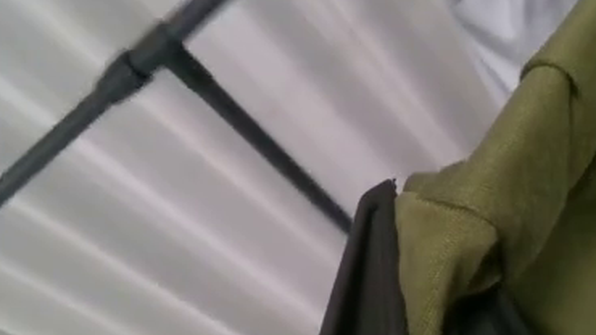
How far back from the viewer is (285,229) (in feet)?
4.62

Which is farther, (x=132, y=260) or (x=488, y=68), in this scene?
(x=132, y=260)

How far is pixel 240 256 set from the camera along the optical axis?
142.3 centimetres

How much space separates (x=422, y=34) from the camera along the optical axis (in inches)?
46.18

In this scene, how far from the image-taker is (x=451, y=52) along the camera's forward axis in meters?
1.19

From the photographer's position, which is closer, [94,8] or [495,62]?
[495,62]

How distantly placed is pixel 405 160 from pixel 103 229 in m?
0.76

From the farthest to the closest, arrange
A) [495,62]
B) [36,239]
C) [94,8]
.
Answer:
[36,239] → [94,8] → [495,62]

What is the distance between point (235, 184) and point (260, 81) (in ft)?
0.91

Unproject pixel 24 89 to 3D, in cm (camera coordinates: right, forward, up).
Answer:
(-54.3, 113.1, 15.4)

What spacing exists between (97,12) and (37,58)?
157 millimetres

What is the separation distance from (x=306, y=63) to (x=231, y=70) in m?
0.17

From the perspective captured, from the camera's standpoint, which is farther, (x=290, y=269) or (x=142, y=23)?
(x=290, y=269)

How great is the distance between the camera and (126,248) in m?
1.34

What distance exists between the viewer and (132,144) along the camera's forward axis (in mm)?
1226

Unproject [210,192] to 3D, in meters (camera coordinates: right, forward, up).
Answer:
(-0.211, 1.327, -0.065)

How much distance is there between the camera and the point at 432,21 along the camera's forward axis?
1163mm

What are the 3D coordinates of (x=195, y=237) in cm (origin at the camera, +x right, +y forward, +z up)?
(-25.9, 138.3, -18.5)

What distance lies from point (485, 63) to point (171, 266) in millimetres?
1008

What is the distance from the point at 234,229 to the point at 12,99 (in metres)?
0.56

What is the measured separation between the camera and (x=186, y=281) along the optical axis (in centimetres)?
142.7

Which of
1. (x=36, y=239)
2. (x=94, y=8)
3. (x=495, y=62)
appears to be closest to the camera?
(x=495, y=62)

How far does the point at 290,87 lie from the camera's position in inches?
47.55
